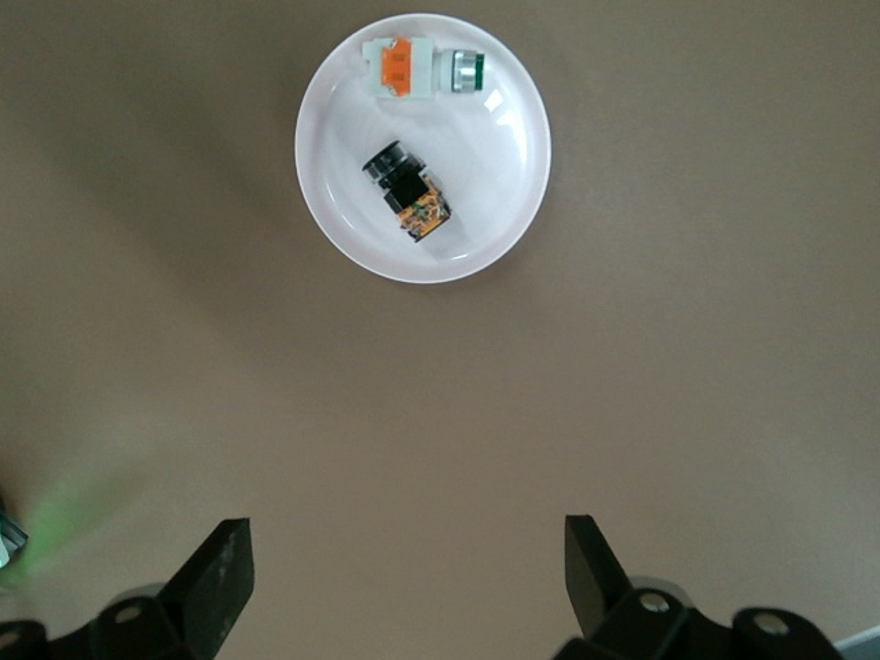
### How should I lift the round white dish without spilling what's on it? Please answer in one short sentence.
Hold it by the rim and keep it level so the loose parts don't slide off.

### Is the small pinkish-white plate at pixel (x=503, y=206) less than 110 mm away from the gripper tips or not? True or false?
false

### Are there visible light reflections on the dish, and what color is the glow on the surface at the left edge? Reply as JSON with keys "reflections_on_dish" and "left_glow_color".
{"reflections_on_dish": true, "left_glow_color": "green"}

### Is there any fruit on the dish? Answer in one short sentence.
No, there is no fruit on the dish.

### How do I reposition the tool tip sideways and up or down so it's aimed at the orange switch at pixel (x=407, y=191)? Reply in plain English.
12 mm left and 133 mm up.

